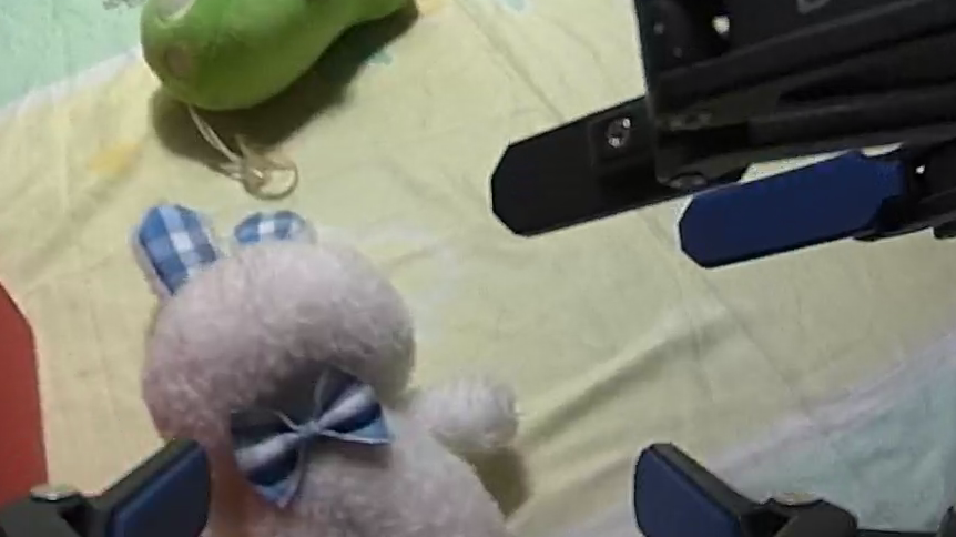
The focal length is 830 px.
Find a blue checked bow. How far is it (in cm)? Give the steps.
Location: (271, 444)
Edge pixels: (239, 470), (378, 400)
Apparent size = √((378 - 239)² + (470 - 400)²) = 156 px
Physical size ≈ 4.0 cm
Depth = focal length × physical size / apparent size = 830 × 4.0 / 156 = 21.3 cm
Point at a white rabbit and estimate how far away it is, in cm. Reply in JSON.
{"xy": [283, 344], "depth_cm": 20.5}
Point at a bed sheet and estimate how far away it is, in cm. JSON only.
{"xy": [881, 378], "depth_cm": 25.0}
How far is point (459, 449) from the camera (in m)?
0.227
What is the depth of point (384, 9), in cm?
36.9
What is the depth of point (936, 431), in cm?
23.5
